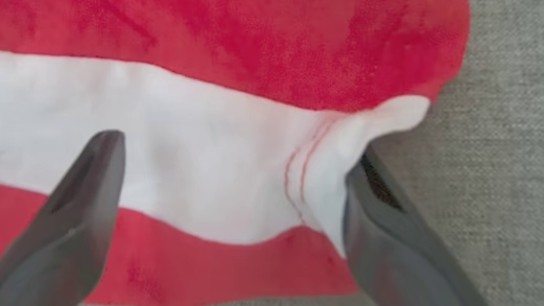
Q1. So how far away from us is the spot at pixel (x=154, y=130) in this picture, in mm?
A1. 122 millimetres

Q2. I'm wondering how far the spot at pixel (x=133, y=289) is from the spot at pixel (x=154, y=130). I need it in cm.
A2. 4.1 centimetres

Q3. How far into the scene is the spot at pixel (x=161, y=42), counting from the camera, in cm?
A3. 11.7 centimetres

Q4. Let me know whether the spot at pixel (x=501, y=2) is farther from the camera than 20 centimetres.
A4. No

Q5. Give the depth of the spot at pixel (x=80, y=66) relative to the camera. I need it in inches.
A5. 4.6 inches

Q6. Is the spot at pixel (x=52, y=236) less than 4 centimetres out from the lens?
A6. No

